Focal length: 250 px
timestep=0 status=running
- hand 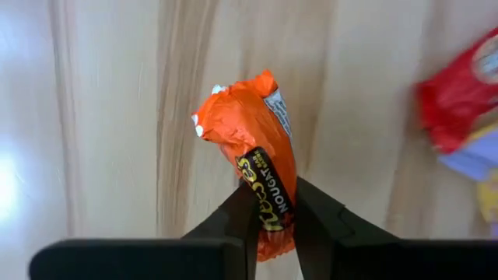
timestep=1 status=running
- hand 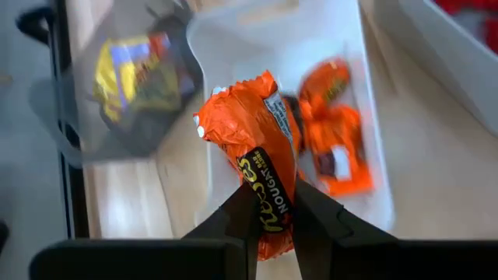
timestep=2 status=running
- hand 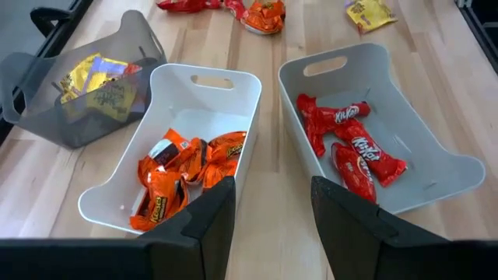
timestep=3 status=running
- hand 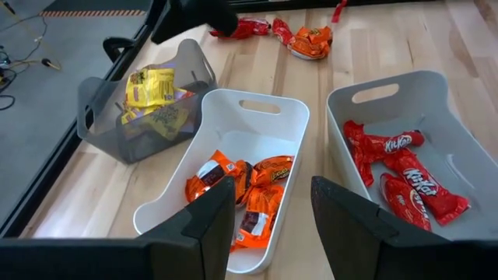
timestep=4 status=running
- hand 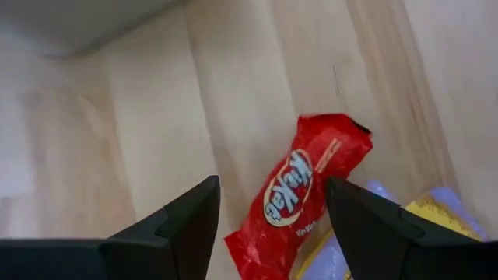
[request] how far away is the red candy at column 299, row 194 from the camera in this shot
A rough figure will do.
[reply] approx. 109 mm
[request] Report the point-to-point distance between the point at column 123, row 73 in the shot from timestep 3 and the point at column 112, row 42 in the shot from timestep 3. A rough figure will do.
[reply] approx. 88 mm
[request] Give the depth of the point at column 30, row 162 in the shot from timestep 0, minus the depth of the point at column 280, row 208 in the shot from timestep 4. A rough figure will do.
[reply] 38 mm
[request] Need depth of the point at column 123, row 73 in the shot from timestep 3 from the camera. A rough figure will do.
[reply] approx. 518 mm
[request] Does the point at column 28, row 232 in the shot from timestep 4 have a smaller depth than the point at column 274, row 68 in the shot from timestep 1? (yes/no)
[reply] yes
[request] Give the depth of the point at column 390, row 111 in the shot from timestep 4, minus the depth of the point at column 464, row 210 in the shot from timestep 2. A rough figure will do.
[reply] -139 mm
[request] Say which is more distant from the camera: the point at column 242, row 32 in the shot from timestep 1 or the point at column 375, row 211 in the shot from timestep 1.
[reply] the point at column 242, row 32 in the shot from timestep 1
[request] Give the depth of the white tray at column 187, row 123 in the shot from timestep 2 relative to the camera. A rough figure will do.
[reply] approx. 354 mm
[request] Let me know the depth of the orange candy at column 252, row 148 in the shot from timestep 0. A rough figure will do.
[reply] approx. 88 mm
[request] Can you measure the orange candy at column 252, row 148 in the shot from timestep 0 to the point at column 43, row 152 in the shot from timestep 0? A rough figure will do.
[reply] approx. 136 mm
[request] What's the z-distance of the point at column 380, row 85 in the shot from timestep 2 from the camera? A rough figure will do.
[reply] approx. 320 mm
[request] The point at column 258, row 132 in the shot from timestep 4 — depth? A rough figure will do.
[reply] approx. 130 mm
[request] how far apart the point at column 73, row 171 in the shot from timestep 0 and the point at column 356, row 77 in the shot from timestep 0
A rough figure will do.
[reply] approx. 168 mm
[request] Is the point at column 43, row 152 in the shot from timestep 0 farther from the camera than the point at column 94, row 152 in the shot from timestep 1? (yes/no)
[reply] no
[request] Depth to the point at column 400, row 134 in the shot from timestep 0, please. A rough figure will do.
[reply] approx. 132 mm
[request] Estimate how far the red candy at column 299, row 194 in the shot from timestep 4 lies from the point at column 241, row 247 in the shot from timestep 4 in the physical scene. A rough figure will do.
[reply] approx. 36 mm
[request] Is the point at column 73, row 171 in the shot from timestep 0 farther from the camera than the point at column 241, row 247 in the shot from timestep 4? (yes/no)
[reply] yes
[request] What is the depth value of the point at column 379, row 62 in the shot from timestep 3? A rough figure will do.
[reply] approx. 421 mm
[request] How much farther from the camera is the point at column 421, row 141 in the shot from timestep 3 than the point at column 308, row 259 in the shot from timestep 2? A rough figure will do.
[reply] 47 mm
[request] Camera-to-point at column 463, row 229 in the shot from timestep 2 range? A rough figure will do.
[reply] approx. 266 mm
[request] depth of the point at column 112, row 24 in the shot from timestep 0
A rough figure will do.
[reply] approx. 129 mm
